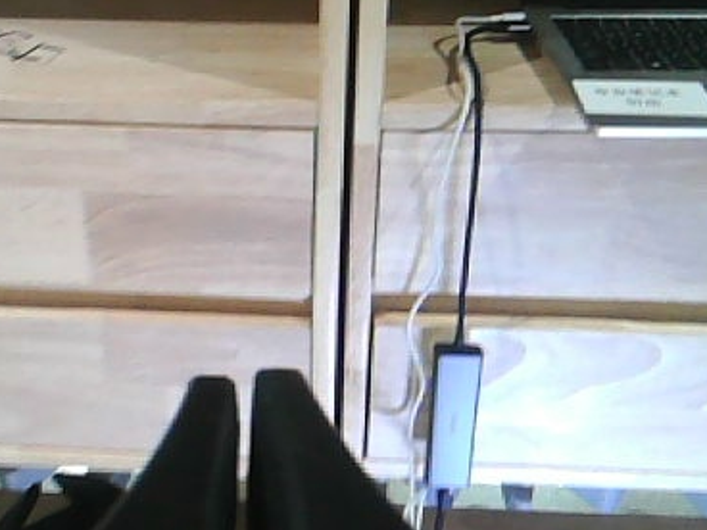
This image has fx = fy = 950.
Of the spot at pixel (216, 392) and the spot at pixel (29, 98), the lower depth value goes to the spot at pixel (216, 392).
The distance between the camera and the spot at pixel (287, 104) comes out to 63 cm.
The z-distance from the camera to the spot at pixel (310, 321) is 72 cm.
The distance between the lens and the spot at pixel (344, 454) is 10 cm.
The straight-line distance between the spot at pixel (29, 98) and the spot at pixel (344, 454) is 59 cm.
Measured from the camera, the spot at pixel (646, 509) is 127 cm away.
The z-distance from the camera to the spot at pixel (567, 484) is 80 cm.
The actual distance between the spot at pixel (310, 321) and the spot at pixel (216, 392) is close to 61 cm.
